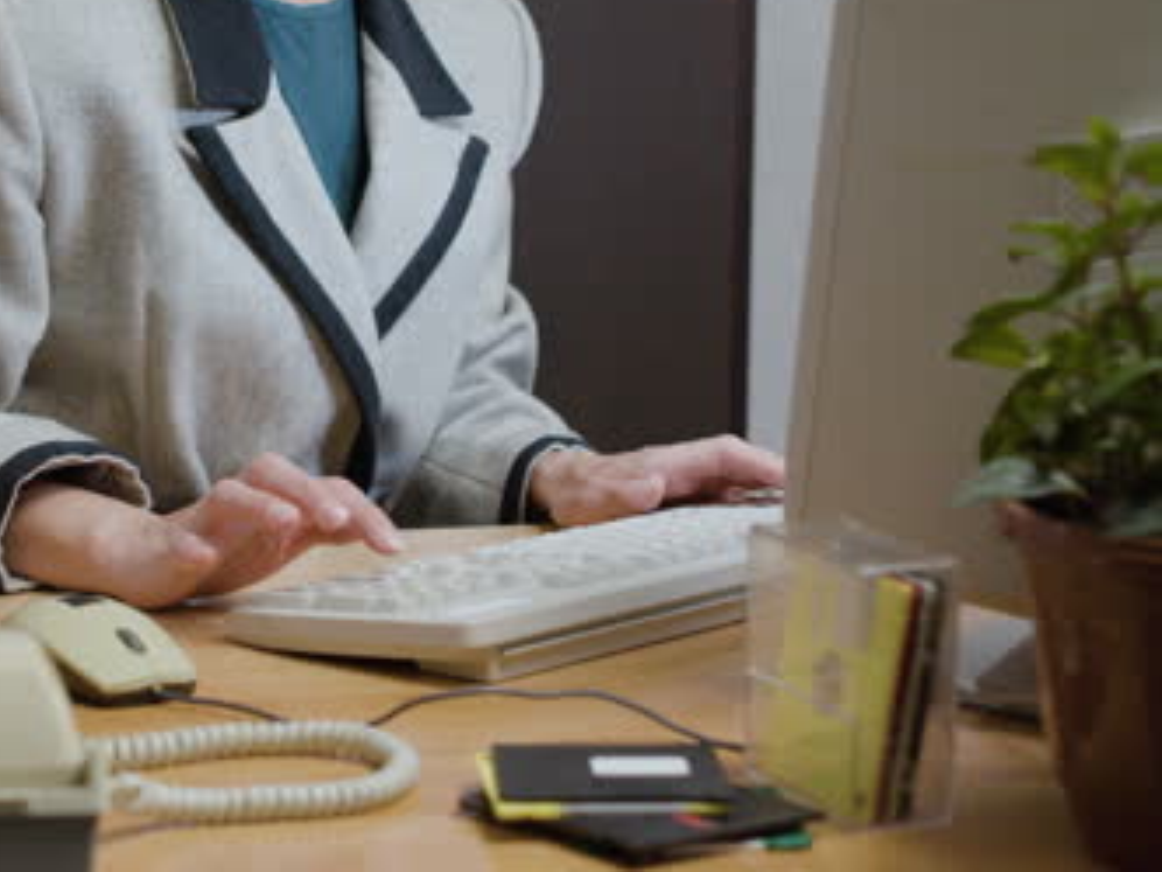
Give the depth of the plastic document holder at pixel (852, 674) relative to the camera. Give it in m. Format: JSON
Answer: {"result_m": 1.36}
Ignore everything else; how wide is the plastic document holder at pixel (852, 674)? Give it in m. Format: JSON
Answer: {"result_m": 0.08}
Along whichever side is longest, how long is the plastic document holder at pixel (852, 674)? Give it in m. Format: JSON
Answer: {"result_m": 0.12}
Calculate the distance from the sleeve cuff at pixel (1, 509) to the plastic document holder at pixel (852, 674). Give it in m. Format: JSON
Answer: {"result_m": 0.58}
